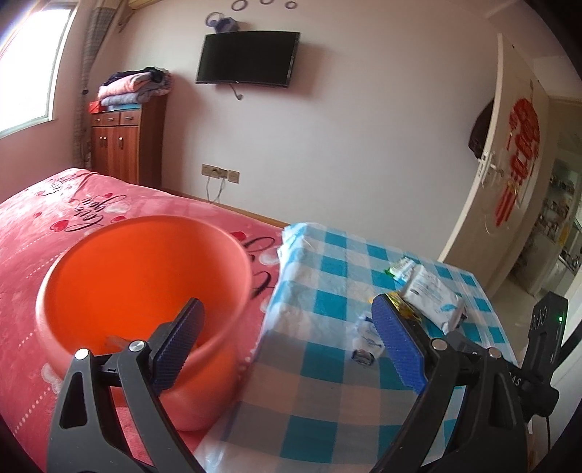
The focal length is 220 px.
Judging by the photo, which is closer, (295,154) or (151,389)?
(151,389)

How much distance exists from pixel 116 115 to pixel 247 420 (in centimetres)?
219.6

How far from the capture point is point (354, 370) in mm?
256

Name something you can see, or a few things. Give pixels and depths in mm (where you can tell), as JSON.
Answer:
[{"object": "bed", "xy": [44, 218]}, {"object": "bin", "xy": [146, 291], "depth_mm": 250}]

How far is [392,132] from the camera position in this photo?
4.025ft

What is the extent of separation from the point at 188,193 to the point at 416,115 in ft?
6.259

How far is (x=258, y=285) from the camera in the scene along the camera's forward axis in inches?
20.06

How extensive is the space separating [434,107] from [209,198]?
6.142 feet

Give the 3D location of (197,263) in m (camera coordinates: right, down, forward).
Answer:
(-0.113, 0.032, 0.264)

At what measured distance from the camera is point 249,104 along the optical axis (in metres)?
1.366

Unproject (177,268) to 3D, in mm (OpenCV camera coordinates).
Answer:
(-144, 40, 265)

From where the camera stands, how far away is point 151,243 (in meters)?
0.250

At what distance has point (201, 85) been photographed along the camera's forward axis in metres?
1.353

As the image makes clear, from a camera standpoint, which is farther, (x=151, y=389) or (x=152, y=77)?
(x=152, y=77)

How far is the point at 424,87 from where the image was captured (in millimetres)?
1006

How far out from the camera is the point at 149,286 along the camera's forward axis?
25.2 cm

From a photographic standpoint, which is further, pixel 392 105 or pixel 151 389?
pixel 392 105

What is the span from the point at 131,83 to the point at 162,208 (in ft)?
4.138
